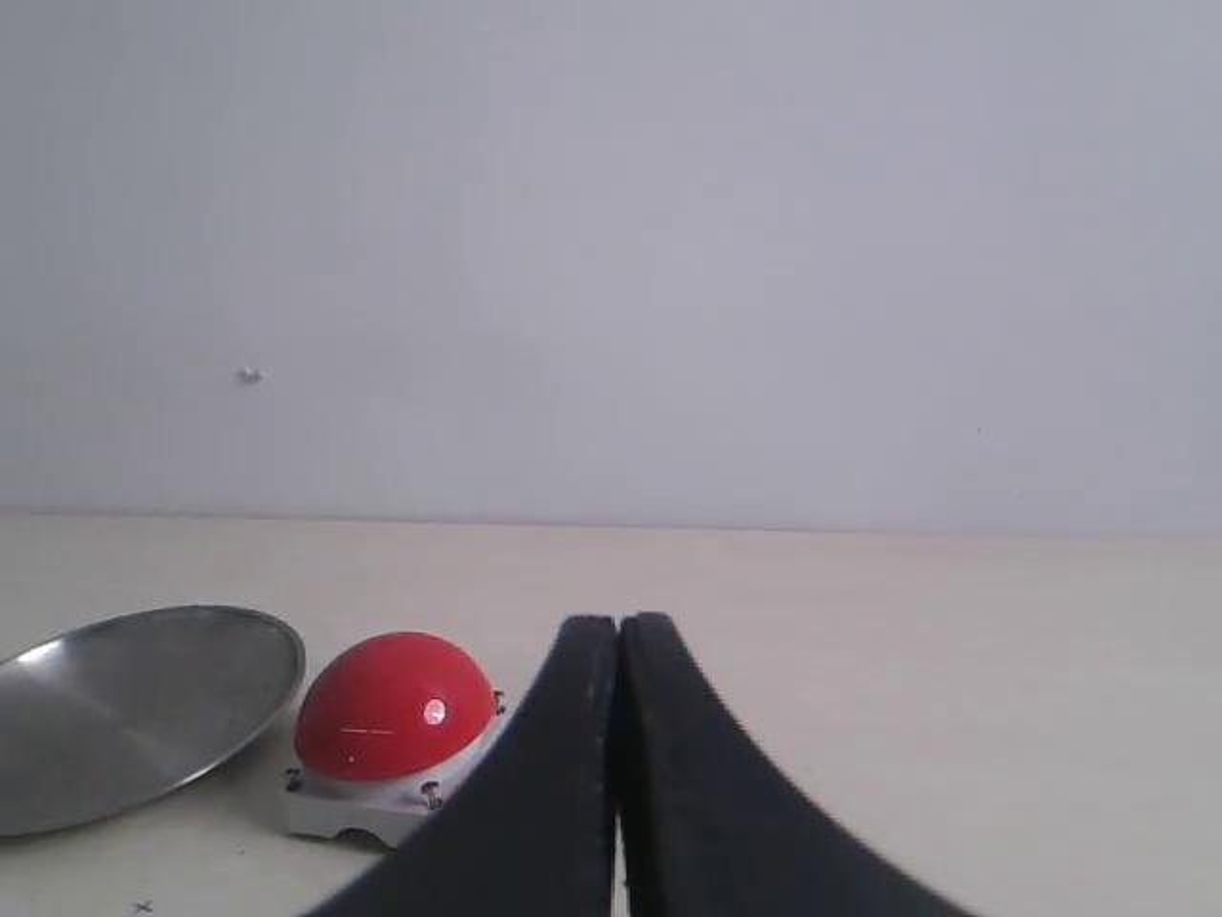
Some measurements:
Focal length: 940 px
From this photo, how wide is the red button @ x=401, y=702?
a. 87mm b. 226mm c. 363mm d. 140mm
a
